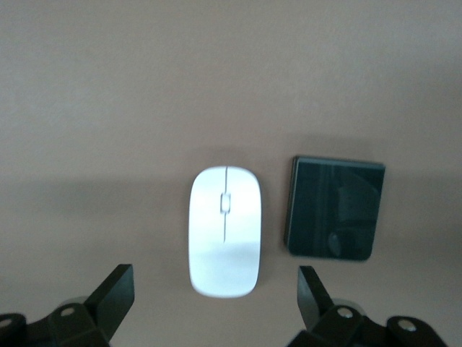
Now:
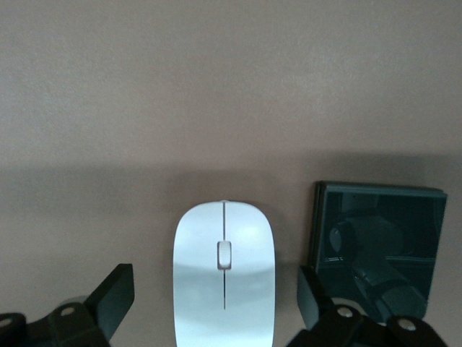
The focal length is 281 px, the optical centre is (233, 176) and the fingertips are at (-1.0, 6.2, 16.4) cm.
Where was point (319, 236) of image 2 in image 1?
[292, 196]
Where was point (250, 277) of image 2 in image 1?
[244, 220]
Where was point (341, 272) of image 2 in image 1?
[308, 224]
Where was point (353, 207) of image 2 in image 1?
[317, 175]
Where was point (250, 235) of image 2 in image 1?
[245, 190]
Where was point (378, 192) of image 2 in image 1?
[336, 164]
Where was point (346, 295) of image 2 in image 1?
[311, 239]
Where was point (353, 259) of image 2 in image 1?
[316, 215]
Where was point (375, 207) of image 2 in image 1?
[333, 176]
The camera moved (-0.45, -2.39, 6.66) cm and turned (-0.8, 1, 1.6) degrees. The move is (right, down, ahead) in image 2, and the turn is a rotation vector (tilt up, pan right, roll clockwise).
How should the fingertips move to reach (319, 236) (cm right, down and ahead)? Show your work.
In image 1: (292, 196)
Lens distortion: small
With the camera's turn undone = (292, 196) rotated by (0.8, -1, -1.6) degrees = (287, 190)
Disparity in y = 190 − 236 = -46 px
Pixels from centre = 190 − 176 = 14 px
Depth = (focal length × move down − pixels from centre × move ahead) / disparity = (281 × (-2.39) − 14 × 6.66) / (-46) = (-671.59 − 93.24) / (-46) = -764.83 / (-46) = 16.6 cm
Right of the camera = (x − centre x) × depth / focal length = (319 − 233) × 16.6 / 281 = 5.1 cm
Down from the camera = (y − centre y) × depth / focal length = (236 − 176) × 16.6 / 281 = 3.5 cm
Offset = (right, down, depth) − fingertips = (5.1, 3.5, 16.6) − (-1.0, 6.2, 16.4) = (6.1, -2.7, 0.2) cm
If I closed now, would that point be between the fingertips? no
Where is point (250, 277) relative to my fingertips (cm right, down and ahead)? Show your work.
In image 1: (244, 220)
Lens distortion: small
With the camera's turn undone = (244, 220) rotated by (0.8, -1, -1.6) degrees = (240, 216)
Disparity in y = 216 − 277 = -61 px
Pixels from centre = 216 − 176 = 40 px
Depth = (focal length × move down − pixels from centre × move ahead) / disparity = (281 × (-2.39) − 40 × 6.66) / (-61) = (-671.59 − 266.4) / (-61) = -937.99 / (-61) = 15.4 cm
Right of the camera = (x − centre x) × depth / focal length = (250 − 233) × 15.4 / 281 = 0.9 cm
Down from the camera = (y − centre y) × depth / focal length = (277 − 176) × 15.4 / 281 = 5.5 cm
Offset = (right, down, depth) − fingertips = (0.9, 5.5, 15.4) − (-1.0, 6.2, 16.4) = (1.9, -0.7, -1.0) cm
If I closed now, would that point be between the fingertips? maybe
